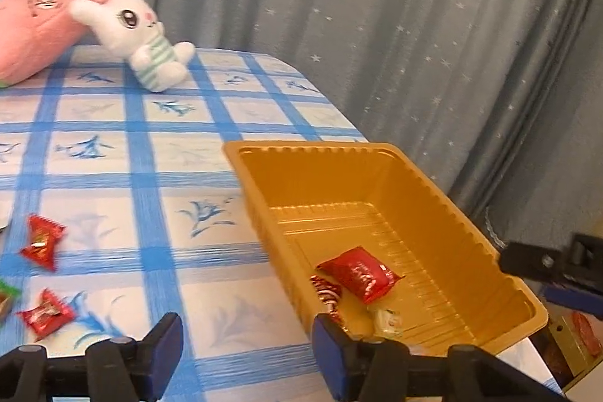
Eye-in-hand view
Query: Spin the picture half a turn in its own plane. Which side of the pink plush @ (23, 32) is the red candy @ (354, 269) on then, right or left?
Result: Left.
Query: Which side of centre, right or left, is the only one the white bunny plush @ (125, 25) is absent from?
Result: Right.
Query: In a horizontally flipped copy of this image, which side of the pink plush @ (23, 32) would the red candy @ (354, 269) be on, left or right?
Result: Left.
